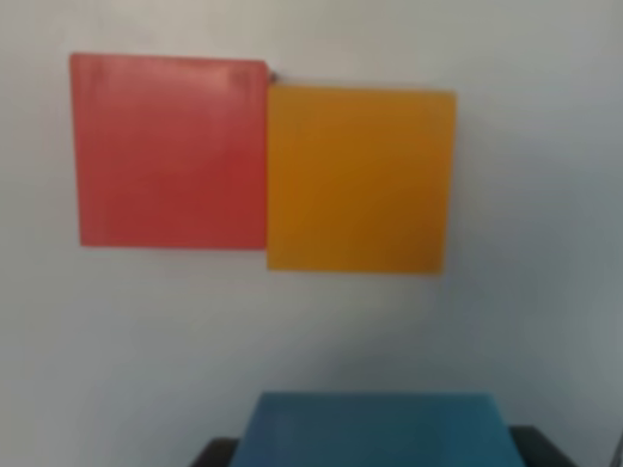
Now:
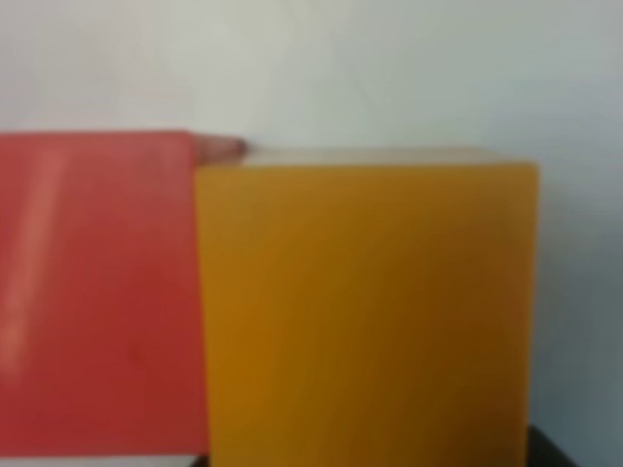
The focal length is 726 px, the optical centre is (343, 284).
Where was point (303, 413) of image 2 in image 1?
[305, 189]
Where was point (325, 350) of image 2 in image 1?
[317, 149]
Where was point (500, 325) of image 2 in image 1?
[415, 131]
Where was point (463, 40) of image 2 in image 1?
out of view
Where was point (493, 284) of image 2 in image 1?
[410, 107]
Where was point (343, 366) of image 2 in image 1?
[328, 159]
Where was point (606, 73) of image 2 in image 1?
out of view
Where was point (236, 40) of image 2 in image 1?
out of view
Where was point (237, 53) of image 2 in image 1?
out of view
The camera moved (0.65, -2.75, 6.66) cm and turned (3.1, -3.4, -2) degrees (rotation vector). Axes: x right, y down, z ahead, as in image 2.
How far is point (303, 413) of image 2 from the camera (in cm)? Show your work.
Match in image 1: (305, 189)
Lens distortion: small
With the camera's turn undone = (305, 189) rotated by (-3.1, 3.4, 2) degrees = (351, 228)
Parallax in y = 228 − 413 = -185 px
Pixels from centre = 228 − 284 = -56 px
Depth = (focal length × move down − pixels from centre × move ahead) / parallax = (726 × (-2.75) − (-56) × 6.66) / (-185) = (-1996.5 − (-372.96)) / (-185) = -1623.54 / (-185) = 8.8 cm
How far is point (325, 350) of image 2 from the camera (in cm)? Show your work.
Match in image 1: (317, 149)
Lens distortion: small
With the camera's turn undone = (317, 149) rotated by (-3.1, 3.4, 2) degrees = (364, 189)
Parallax in y = 189 − 350 = -161 px
Pixels from centre = 189 − 284 = -95 px
Depth = (focal length × move down − pixels from centre × move ahead) / parallax = (726 × (-2.75) − (-95) × 6.66) / (-161) = (-1996.5 − (-632.7)) / (-161) = -1363.8 / (-161) = 8.5 cm
